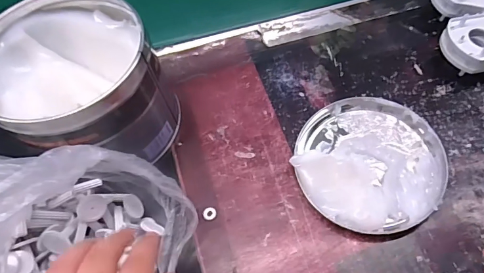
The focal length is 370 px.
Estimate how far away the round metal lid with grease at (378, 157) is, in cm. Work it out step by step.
Edges: (290, 163), (448, 163)
Actual size ≈ 13.6 cm
Apparent size = 448 − 290 = 158 px
Depth = focal length × actual size ÷ apparent size = 370 × 13.6 ÷ 158 = 31.8 cm
